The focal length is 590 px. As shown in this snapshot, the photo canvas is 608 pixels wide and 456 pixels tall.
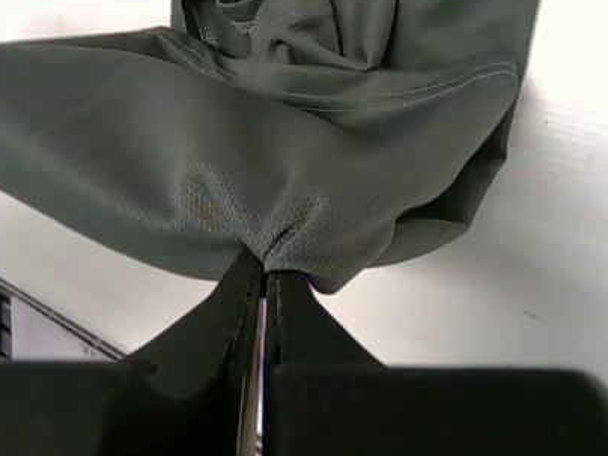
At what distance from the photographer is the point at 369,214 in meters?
0.143

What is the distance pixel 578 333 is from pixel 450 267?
66 millimetres

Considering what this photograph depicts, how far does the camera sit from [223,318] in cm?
9.6

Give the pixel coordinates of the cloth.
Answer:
[310,109]

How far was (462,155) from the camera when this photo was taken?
21.5 cm

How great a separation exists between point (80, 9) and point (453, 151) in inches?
11.36

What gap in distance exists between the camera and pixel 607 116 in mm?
249

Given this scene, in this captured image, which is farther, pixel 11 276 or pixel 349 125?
pixel 11 276

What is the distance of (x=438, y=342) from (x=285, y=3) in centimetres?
19.2

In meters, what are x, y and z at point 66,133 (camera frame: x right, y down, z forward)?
(-0.068, -0.027, 0.166)

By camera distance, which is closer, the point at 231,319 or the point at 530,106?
the point at 231,319

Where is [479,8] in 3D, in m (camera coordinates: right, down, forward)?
(0.078, -0.098, 0.257)

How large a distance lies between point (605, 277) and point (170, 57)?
0.233 m

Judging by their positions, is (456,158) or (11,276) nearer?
(456,158)

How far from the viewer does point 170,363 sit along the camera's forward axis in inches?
3.02

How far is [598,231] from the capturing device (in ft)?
0.865

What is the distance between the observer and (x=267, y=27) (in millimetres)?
286

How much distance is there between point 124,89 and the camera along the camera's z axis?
17.2 centimetres
